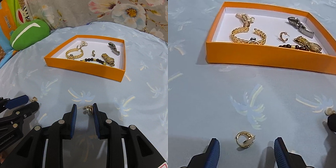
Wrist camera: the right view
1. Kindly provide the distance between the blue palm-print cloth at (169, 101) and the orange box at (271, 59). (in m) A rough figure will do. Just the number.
0.13
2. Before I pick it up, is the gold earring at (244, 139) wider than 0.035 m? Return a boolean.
False
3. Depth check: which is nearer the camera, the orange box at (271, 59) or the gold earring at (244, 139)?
gold earring
